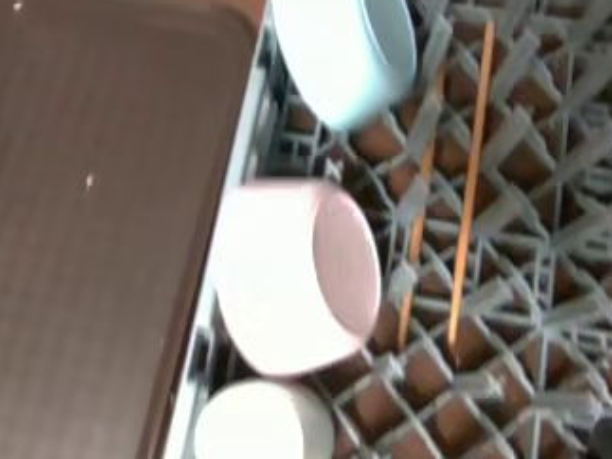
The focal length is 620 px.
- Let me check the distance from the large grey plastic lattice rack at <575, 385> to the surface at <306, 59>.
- 27.1cm.
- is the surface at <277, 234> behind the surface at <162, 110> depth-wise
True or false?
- False.
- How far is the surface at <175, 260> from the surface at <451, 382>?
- 20.8cm.
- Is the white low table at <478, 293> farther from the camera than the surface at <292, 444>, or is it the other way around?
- Not in this picture.
